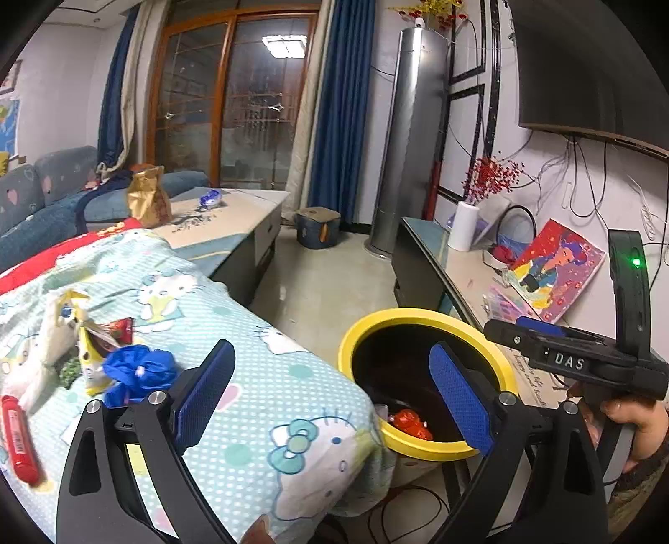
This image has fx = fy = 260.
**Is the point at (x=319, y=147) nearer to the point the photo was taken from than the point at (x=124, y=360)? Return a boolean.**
False

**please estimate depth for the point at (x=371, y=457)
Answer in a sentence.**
Looking through the camera, the point at (x=371, y=457) is about 19.3 cm away.

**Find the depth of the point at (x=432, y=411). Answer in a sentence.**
The distance between the camera and the point at (x=432, y=411) comes out to 43.8 cm.

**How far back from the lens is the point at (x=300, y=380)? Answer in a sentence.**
Along the camera's viewing axis, the point at (x=300, y=380) is 21.3 cm out.

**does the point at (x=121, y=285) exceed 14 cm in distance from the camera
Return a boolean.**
True

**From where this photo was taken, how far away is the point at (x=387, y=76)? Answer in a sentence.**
The distance from the camera to the point at (x=387, y=76) is 157.4 cm.

